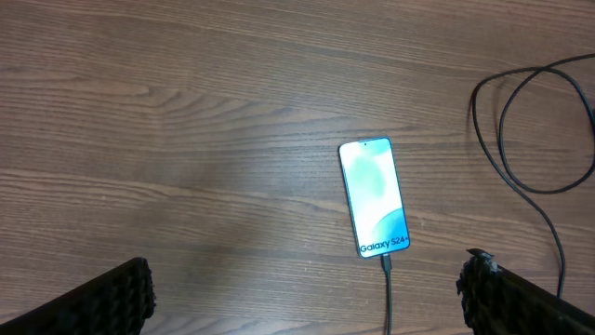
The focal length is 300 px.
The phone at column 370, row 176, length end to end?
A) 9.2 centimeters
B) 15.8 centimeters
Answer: B
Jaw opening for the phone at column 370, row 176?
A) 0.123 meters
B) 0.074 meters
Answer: B
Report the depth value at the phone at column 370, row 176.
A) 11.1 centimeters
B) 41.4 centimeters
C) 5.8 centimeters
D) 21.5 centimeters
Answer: B
